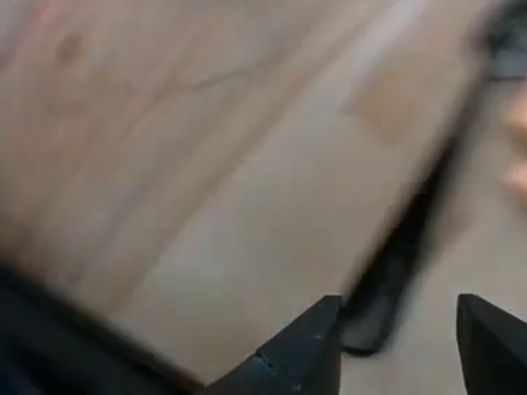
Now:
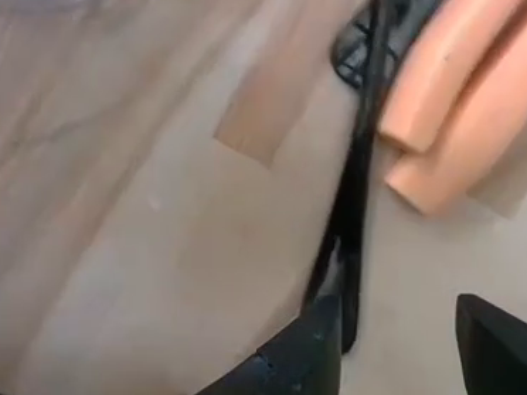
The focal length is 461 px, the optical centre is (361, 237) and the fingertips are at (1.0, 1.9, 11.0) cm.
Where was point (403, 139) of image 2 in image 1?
out of view
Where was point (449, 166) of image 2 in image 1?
out of view
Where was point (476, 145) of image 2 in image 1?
out of view
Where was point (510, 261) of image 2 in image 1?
out of view
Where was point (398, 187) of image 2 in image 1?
[522, 186]
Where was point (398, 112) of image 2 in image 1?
out of view
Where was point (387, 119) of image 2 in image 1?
[525, 112]
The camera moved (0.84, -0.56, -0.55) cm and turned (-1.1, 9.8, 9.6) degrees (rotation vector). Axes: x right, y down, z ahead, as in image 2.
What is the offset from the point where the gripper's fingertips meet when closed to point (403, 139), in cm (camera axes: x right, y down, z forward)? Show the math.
In image 1: out of view, so can't triangulate
Depth: about 11.8 cm
Right of the camera = (x - centre x) * depth / focal length = (403 - 361) * 11.8 / 461 = 1.1 cm
Down from the camera = (y - centre y) * depth / focal length = (139 - 237) * 11.8 / 461 = -2.5 cm
Offset = (right, down, depth) - fingertips = (1.1, -2.5, 11.8) - (1.0, 1.9, 11.0) = (0.1, -4.4, 0.8) cm
If I closed now, would that point be between the fingertips? no
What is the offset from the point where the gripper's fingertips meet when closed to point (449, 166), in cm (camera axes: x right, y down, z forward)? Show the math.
In image 1: out of view, so can't triangulate
Depth: about 12.7 cm
Right of the camera = (x - centre x) * depth / focal length = (449 - 361) * 12.7 / 461 = 2.4 cm
Down from the camera = (y - centre y) * depth / focal length = (166 - 237) * 12.7 / 461 = -2.0 cm
Offset = (right, down, depth) - fingertips = (2.4, -2.0, 12.7) - (1.0, 1.9, 11.0) = (1.4, -3.9, 1.7) cm
If I closed now, would that point be between the fingertips? no
